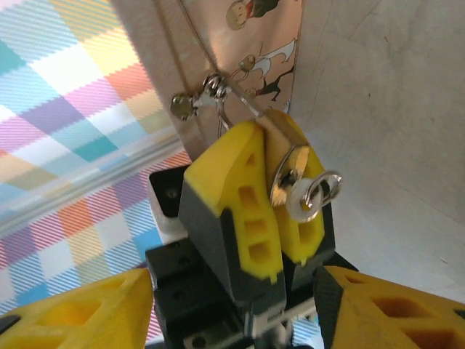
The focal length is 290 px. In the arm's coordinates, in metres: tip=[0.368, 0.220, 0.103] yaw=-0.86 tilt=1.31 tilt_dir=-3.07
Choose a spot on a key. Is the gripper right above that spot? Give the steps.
Key: at (298, 195)
Where the gripper would land: (463, 171)
Gap right in the image ~ -0.016 m
Gap up in the image ~ -0.008 m
Image right, in the arm's axes = (cos(yaw), sin(yaw)) = (cos(-0.86), sin(-0.86)) = (0.652, -0.758)
Image up, in the arm's axes = (-sin(yaw), cos(yaw)) = (0.758, 0.652)
Move = gap right * image right + gap up * image up = -0.016 * (0.652, -0.758) + (-0.008) * (0.758, 0.652) = (-0.016, 0.007) m
Target = tip + move = (0.368, 0.220) + (-0.016, 0.007) = (0.352, 0.227) m
Length of the move = sqrt((-0.016)**2 + 0.007**2) = 0.017 m
Lined up (within 0.02 m)? 0.017 < 0.02, so yes
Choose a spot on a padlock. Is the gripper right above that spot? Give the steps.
Padlock: at (282, 134)
Where the gripper would land: (463, 171)
Gap right in the image ~ -0.038 m
Gap up in the image ~ 0.000 m
Image right, in the arm's axes = (cos(yaw), sin(yaw)) = (cos(-0.86), sin(-0.86)) = (0.652, -0.758)
Image up, in the arm's axes = (-sin(yaw), cos(yaw)) = (0.758, 0.652)
Move = gap right * image right + gap up * image up = -0.038 * (0.652, -0.758) + 0.000 * (0.758, 0.652) = (-0.025, 0.029) m
Target = tip + move = (0.368, 0.220) + (-0.025, 0.029) = (0.343, 0.249) m
Length of the move = sqrt((-0.025)**2 + 0.029**2) = 0.038 m
Lined up (within 0.02 m)? 0.038 >= 0.02, so no
